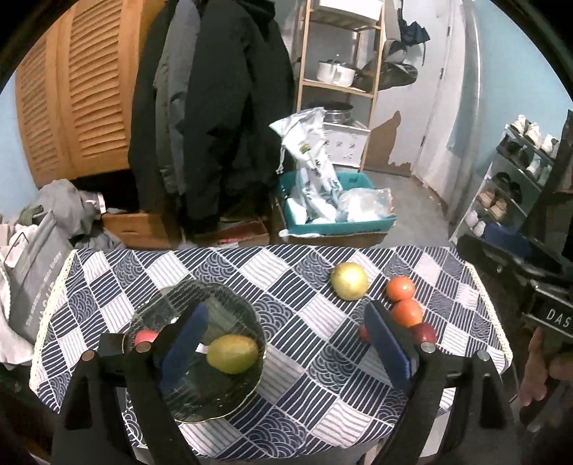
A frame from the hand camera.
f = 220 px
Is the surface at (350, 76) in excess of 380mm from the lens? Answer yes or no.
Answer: yes
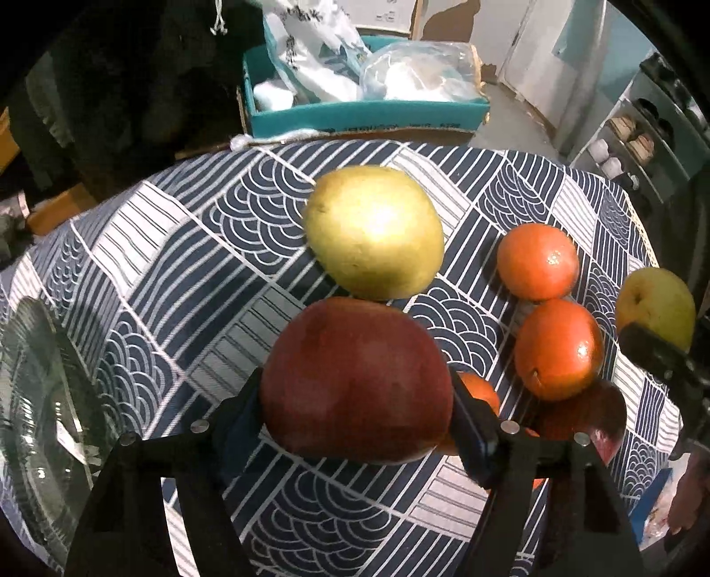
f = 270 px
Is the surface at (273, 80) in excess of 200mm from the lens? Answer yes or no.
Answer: yes
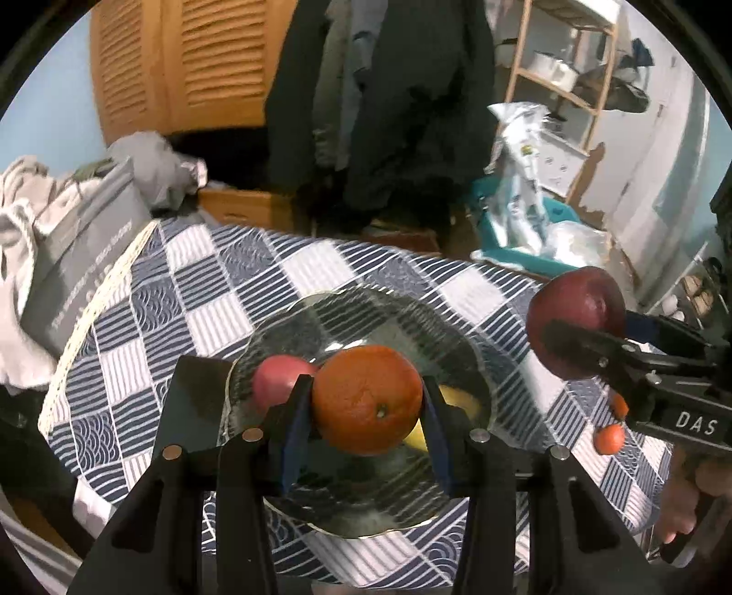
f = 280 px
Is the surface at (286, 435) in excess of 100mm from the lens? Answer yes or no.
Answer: no
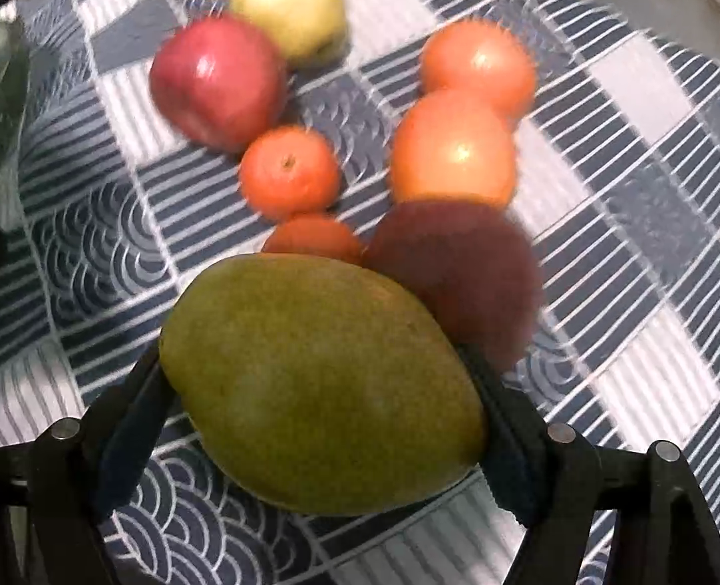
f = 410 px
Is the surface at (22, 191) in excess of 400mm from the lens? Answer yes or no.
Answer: no
